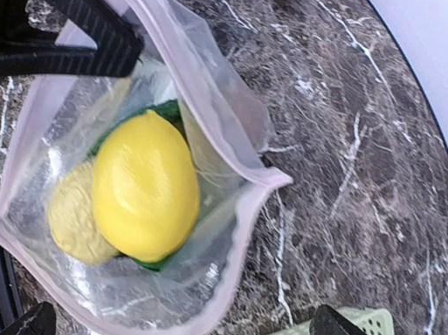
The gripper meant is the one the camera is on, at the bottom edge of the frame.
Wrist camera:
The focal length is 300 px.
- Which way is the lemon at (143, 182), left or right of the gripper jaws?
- The answer is left.
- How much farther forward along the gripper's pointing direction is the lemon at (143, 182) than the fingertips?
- Roughly 7.9 centimetres.
